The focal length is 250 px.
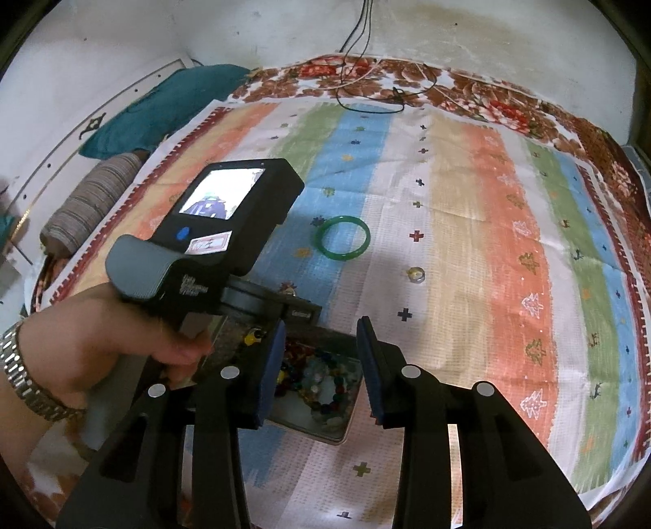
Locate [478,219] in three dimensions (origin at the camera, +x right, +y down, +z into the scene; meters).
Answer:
(0.237, -0.071, 0.329)

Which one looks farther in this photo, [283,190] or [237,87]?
[237,87]

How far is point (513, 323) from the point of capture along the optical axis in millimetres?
241

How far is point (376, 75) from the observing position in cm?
67.3

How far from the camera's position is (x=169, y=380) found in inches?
4.55

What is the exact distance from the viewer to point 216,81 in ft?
2.278

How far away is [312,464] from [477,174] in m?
0.517

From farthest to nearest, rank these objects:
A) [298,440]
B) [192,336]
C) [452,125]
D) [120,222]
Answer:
1. [452,125]
2. [120,222]
3. [298,440]
4. [192,336]

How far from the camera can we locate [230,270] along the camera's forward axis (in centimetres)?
11.6

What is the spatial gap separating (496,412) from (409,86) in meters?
0.860

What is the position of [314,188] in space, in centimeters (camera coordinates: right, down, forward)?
(-1.7, -12.9, 40.2)

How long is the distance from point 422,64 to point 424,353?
35.96 inches

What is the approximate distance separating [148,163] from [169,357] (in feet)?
2.303

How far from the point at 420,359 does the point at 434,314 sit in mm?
56

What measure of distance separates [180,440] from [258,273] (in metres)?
0.273

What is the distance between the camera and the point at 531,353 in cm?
21.5

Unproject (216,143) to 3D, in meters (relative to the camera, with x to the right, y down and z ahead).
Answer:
(-0.283, -0.321, 0.554)

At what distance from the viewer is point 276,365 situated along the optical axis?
0.095m

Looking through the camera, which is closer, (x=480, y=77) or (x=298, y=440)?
(x=298, y=440)

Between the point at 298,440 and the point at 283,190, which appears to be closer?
the point at 283,190

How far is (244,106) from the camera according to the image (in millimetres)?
681

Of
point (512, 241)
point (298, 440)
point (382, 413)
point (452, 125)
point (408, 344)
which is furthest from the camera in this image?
point (452, 125)

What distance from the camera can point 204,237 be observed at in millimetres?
120
